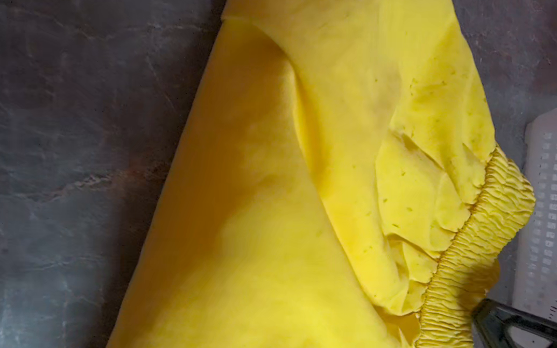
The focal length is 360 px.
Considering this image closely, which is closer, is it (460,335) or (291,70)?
(291,70)

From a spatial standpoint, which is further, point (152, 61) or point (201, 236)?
point (152, 61)

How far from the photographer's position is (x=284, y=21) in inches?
5.66

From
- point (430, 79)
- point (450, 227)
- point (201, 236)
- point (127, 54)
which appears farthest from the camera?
point (450, 227)

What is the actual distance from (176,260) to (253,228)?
29 mm

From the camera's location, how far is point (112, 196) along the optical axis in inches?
5.44

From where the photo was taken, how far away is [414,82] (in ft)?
0.723

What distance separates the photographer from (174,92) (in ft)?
0.517

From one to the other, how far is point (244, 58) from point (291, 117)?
0.028 m

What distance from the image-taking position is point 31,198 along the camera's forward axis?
0.116 meters

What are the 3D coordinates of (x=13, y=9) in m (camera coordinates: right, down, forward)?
(-0.087, -0.051, 0.114)

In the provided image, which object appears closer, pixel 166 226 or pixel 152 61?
pixel 166 226

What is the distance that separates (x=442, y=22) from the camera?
219mm

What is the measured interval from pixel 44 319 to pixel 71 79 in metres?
0.085

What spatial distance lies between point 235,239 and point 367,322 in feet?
0.257

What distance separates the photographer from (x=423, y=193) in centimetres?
22.4

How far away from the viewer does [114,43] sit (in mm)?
138

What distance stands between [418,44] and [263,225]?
130mm

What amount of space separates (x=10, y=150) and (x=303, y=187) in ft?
0.339

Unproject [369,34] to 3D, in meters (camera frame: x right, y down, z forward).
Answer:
(0.033, -0.049, 0.160)

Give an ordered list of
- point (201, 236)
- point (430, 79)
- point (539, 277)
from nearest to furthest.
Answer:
point (201, 236), point (430, 79), point (539, 277)

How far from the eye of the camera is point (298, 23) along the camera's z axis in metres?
0.145

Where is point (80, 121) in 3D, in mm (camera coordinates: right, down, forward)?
(-75, -19, 129)
